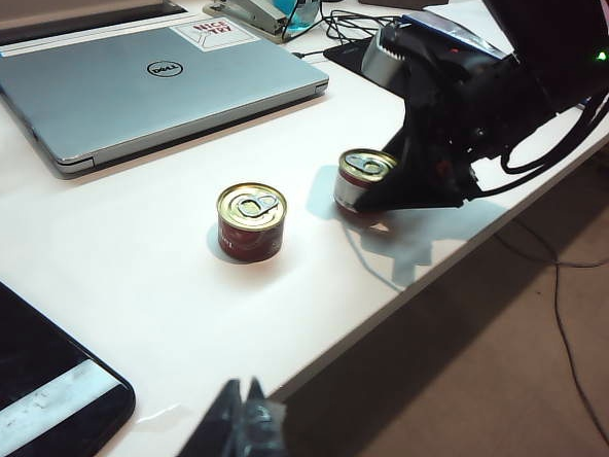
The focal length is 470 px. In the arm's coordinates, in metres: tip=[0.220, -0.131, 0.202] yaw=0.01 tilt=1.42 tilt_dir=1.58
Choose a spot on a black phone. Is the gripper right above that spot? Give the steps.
Black phone: pixel (12, 376)
Going straight down, the gripper lands: below the picture
Gap right in the picture ≈ -0.144 m
Gap up in the picture ≈ 0.101 m
Picture right, in the arm's axes = (cos(yaw), sin(yaw)) = (cos(0.01), sin(0.01)) = (1.000, 0.010)
Picture up, in the arm's axes = (-sin(yaw), cos(yaw)) = (-0.010, 1.000)
Move = gap right · picture right + gap up · picture up = -0.144 · (1.000, 0.010) + 0.101 · (-0.010, 1.000) = (-0.145, 0.100) m
New position = tip + move = (0.220, -0.131) + (-0.145, 0.100) = (0.075, -0.031) m
Length of the move = √((-0.145)² + 0.100²) = 0.176 m
Lined up (within 0.02 m)? 0.176 ≥ 0.02, so no
